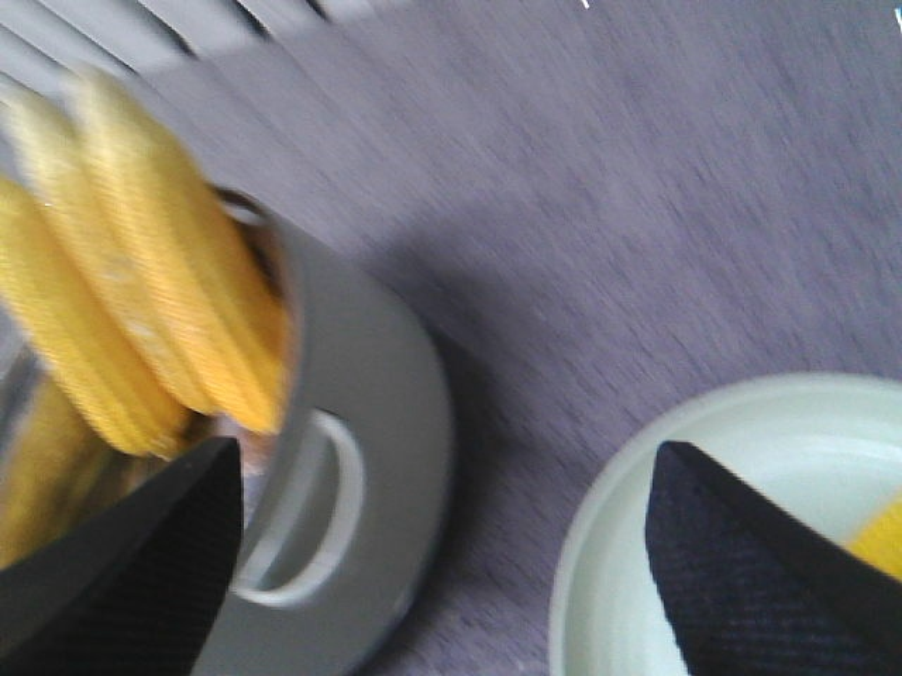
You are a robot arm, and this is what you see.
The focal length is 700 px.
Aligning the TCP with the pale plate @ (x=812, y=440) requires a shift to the right.
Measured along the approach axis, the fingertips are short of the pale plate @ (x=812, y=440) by 14.0 cm.
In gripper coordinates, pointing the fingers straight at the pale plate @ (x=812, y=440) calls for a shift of 14.5 cm right and 7.5 cm down.
